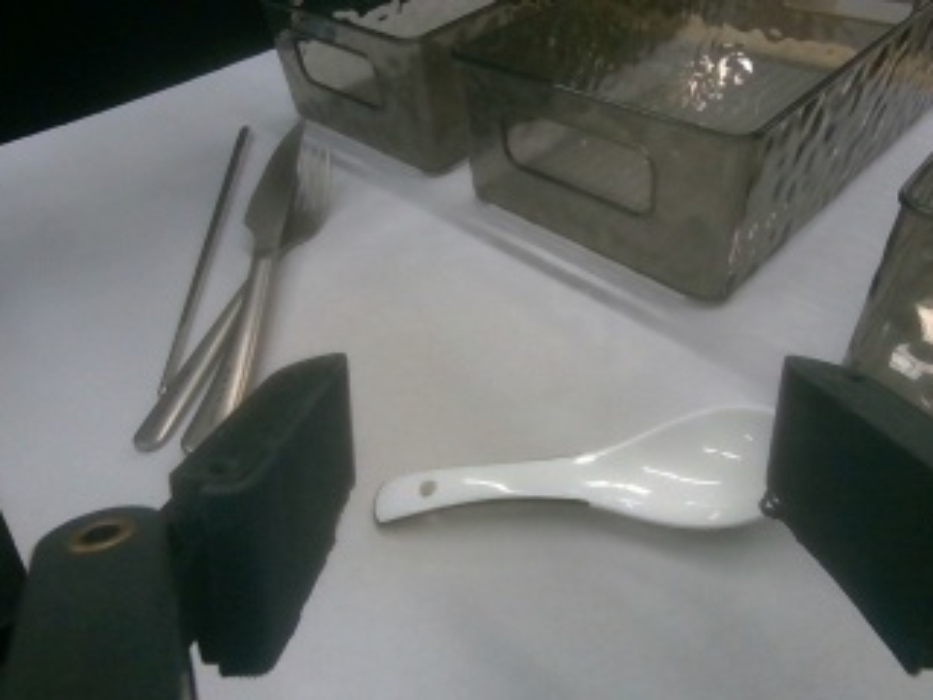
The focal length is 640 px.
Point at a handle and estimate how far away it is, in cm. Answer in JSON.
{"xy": [421, 491], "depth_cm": 20.9}
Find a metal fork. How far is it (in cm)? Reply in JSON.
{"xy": [310, 205], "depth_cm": 34.5}
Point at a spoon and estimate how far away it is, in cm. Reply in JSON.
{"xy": [677, 476], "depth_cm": 21.0}
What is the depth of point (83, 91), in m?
0.85
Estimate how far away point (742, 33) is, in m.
0.44
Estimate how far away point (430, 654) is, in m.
0.18
